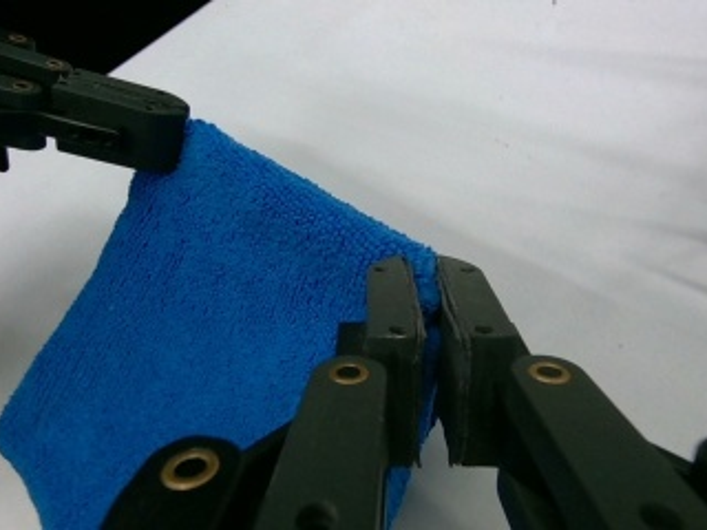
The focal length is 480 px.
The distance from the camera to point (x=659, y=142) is 0.201 meters.
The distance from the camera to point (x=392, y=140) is 0.259 meters.
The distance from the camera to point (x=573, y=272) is 0.178 meters.
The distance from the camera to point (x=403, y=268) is 0.107 meters.
